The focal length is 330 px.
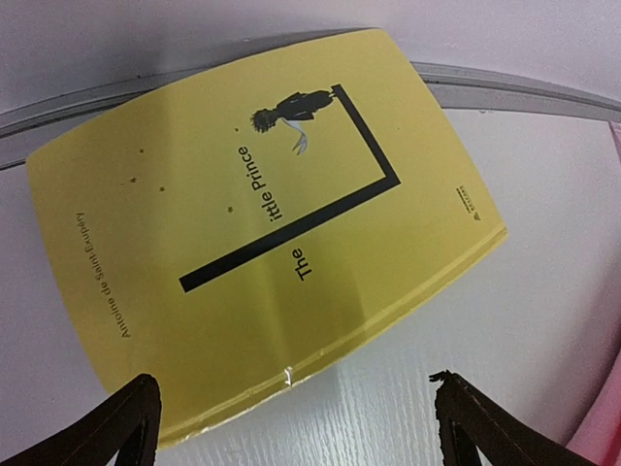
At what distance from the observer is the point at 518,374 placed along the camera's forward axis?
16.5cm

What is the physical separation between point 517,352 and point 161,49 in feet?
0.916

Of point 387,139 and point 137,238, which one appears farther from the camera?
point 387,139

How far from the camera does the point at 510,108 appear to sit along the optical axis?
0.217 metres

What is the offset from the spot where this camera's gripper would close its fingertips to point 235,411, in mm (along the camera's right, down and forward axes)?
(-28, 24, 26)

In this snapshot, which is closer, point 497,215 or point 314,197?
point 314,197

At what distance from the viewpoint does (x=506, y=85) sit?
234mm

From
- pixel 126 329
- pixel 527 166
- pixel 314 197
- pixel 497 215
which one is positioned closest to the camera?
pixel 126 329

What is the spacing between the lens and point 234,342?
126mm

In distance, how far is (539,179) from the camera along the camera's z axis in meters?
0.203

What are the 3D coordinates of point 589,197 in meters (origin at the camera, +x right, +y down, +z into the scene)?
(0.257, -0.026, 0.217)

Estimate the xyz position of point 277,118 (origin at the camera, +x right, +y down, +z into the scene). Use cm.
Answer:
(-1.1, -5.1, 15.0)

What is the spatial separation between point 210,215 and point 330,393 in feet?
0.323

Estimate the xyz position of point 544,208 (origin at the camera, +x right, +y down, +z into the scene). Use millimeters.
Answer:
(178, -14, 198)

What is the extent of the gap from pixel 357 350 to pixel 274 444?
0.060 metres

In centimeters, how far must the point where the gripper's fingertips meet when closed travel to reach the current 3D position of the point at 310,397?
5.4

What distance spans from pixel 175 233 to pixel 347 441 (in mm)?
127

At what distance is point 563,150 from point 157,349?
323 mm

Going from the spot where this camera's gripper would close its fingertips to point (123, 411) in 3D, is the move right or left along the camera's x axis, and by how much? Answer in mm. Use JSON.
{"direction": "left", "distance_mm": 48}

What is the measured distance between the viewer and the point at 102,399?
0.119 meters

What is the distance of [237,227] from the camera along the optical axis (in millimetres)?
136

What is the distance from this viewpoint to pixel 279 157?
0.146 m

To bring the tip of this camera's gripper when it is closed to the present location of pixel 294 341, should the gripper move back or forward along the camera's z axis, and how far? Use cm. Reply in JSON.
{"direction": "forward", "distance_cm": 3.7}

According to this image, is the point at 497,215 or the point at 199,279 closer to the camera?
the point at 199,279

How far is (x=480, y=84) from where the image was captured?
0.223m

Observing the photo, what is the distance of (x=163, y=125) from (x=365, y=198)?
0.099 metres

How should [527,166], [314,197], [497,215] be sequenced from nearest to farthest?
[314,197] < [497,215] < [527,166]
